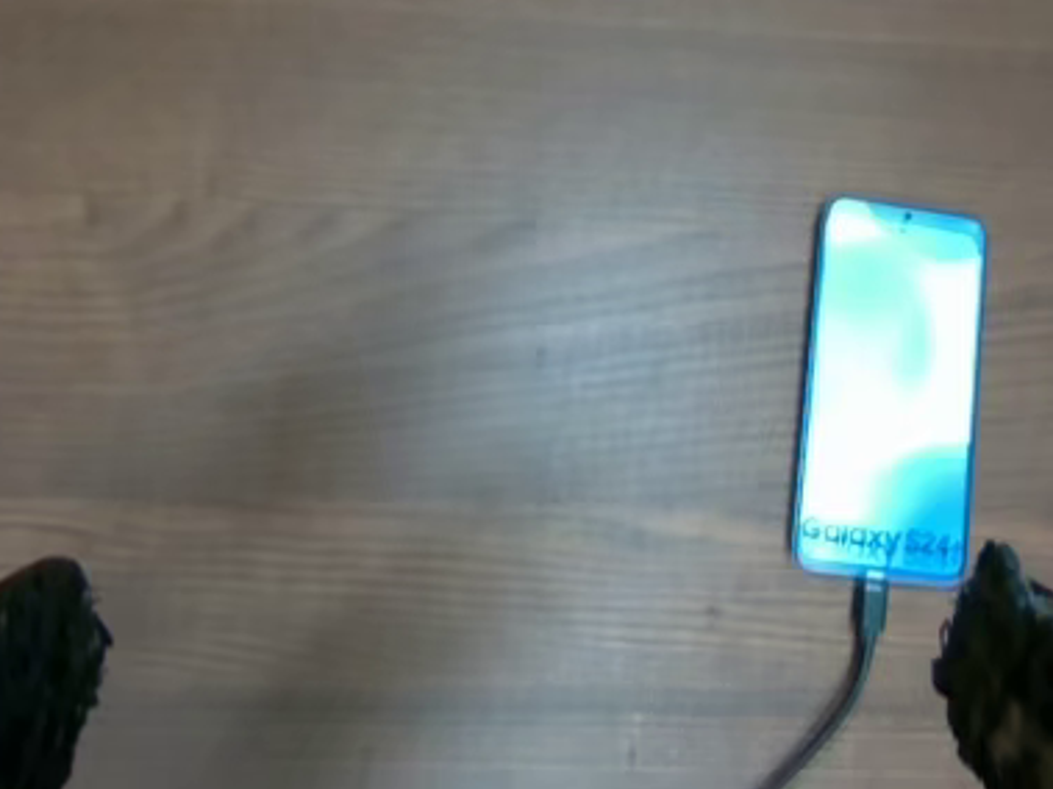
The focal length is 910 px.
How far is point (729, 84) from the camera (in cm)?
41.2
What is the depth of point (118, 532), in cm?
35.9
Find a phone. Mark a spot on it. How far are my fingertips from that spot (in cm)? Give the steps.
Where the fingertips would meet: pixel (530, 612), depth ≈ 9.5 cm
Phone: pixel (884, 468), depth ≈ 38.3 cm
Ahead = object depth - fingertip depth = 38.3 - 9.5 = 28.8 cm
Right of the fingertips ≈ 14.8 cm
Down from the fingertips ≈ 4.1 cm
Straight-line distance = sqrt(ahead^2 + right^2 + down^2) = sqrt(28.8^2 + 14.8^2 + 4.1^2) = 32.6 cm
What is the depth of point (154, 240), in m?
0.377
